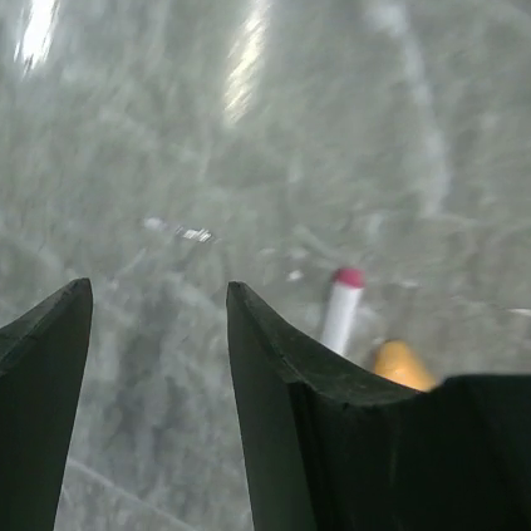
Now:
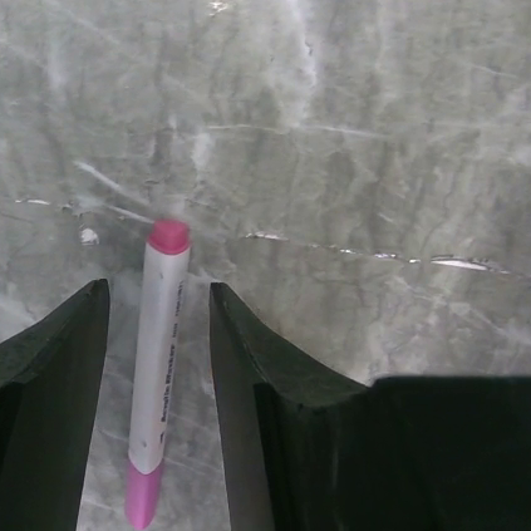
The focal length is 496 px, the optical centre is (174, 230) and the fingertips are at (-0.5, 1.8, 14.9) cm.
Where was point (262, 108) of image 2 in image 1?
[412, 202]
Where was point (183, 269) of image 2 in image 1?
[356, 302]
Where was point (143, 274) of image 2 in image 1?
[329, 304]
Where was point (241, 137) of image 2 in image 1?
[398, 219]
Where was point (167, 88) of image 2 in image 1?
[357, 187]
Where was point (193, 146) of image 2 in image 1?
[369, 222]
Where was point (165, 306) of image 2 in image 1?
[345, 327]
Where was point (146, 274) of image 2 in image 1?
[331, 304]
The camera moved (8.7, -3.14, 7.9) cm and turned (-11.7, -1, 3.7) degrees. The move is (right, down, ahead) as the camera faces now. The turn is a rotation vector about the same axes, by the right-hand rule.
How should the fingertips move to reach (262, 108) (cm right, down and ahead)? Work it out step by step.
In image 1: (412, 202)
Lens distortion: small
Corrected for the turn = (412, 202) rotated by (11.7, 1, -3.7) degrees = (426, 80)
Disparity in x = 426 − 262 = 164 px
Pixels from centre = 426 − 174 = 252 px
Depth = (focal length × move right − pixels from centre × move ahead) ÷ disparity = (496 × 8.7 − 252 × 7.9) ÷ 164 = (4315.2 − 1990.8) ÷ 164 = 2324.4 ÷ 164 = 14.2 cm
Right of the camera = (x − centre x) × depth ÷ focal length = (262 − 174) × 14.2 ÷ 496 = 2.5 cm
Down from the camera = (y − centre y) × depth ÷ focal length = (108 − 230) × 14.2 ÷ 496 = -3.5 cm
From the fingertips = (right, down, depth) − fingertips = (2.5, -3.5, 14.2) − (-0.5, 1.8, 14.9) = (3.0, -5.3, -0.7) cm
Between the fingers? no
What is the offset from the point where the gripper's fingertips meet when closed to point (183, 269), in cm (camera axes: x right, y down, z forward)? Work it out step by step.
In image 1: (356, 302)
Lens distortion: small
Corrected for the turn = (356, 302) rotated by (11.7, 1, -3.7) degrees = (366, 188)
Disparity in x = 366 − 183 = 183 px
Pixels from centre = 366 − 174 = 192 px
Depth = (focal length × move right − pixels from centre × move ahead) ÷ disparity = (496 × 8.7 − 192 × 7.9) ÷ 183 = (4315.2 − 1516.8) ÷ 183 = 2798.4 ÷ 183 = 15.3 cm
Right of the camera = (x − centre x) × depth ÷ focal length = (183 − 174) × 15.3 ÷ 496 = 0.3 cm
Down from the camera = (y − centre y) × depth ÷ focal length = (269 − 230) × 15.3 ÷ 496 = 1.2 cm
From the fingertips = (right, down, depth) − fingertips = (0.3, 1.2, 15.3) − (-0.5, 1.8, 14.9) = (0.8, -0.6, 0.4) cm
Between the fingers? maybe
